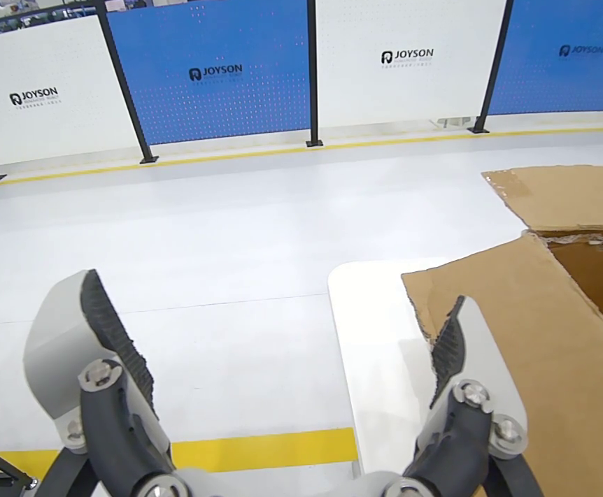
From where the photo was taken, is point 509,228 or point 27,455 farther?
point 509,228

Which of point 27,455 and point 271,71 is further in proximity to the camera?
point 271,71

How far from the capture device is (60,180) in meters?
2.449

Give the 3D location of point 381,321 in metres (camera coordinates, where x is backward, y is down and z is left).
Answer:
(-0.458, 0.099, -0.109)

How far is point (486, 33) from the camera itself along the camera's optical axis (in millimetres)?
2517

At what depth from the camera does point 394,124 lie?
2.870 m

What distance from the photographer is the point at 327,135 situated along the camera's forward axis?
110.50 inches

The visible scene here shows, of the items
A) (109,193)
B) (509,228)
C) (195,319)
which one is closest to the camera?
(195,319)

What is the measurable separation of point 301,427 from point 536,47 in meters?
3.132

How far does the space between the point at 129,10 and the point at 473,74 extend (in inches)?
97.62

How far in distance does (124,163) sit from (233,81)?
3.513ft

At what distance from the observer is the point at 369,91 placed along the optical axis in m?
2.644

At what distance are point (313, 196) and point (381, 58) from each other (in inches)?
48.64

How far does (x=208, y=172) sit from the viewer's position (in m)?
2.444

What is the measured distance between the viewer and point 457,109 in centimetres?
279.0

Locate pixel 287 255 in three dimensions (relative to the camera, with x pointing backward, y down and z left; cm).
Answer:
(-164.0, 3.5, 7.0)

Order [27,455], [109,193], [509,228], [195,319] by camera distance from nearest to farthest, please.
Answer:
[27,455]
[195,319]
[509,228]
[109,193]

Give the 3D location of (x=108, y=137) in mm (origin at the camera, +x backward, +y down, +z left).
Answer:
(-2570, -875, 1511)

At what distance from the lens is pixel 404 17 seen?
95.08 inches

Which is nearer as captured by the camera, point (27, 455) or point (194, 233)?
point (27, 455)

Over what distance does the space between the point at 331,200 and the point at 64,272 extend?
1502 mm

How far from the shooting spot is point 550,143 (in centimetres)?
268.7

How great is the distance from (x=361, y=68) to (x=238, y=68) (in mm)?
890
